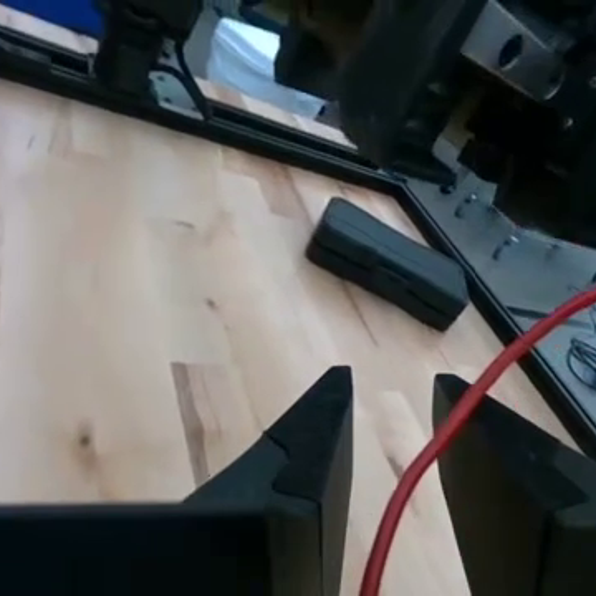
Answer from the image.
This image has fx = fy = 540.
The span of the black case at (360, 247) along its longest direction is 15.5 cm.
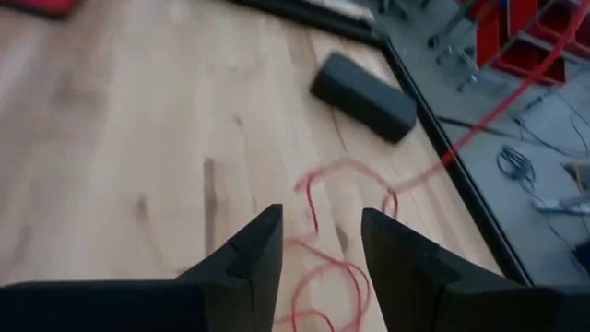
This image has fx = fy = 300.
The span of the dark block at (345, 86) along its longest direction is 15.2 cm.
